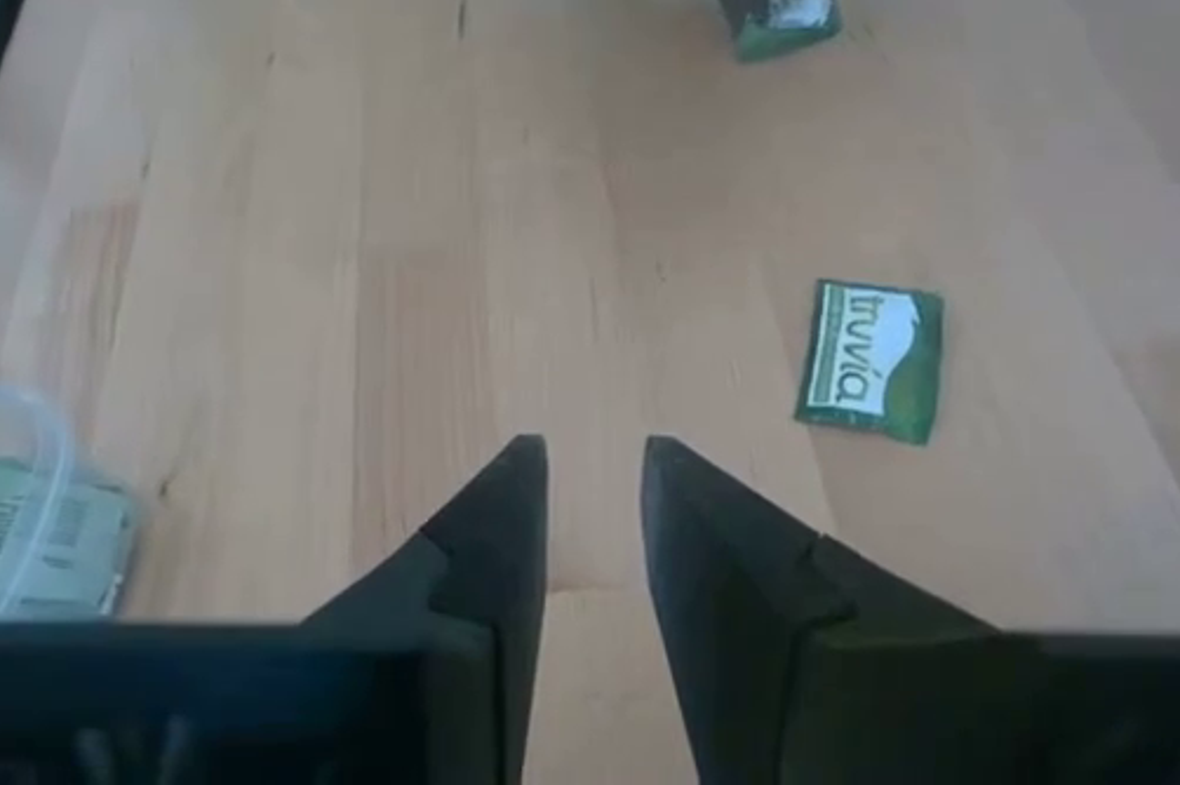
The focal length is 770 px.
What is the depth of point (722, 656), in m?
0.077
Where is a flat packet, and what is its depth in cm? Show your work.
Location: (868, 356)
Edge pixels: (810, 349), (940, 371)
Apparent size = √((940 - 810)² + (371 - 349)²) = 132 px
True size ≈ 3.8 cm
Distance = focal length · true size / apparent size = 770 · 3.8 / 132 = 22.2 cm
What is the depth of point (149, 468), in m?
0.251
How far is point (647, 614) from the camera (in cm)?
20.7
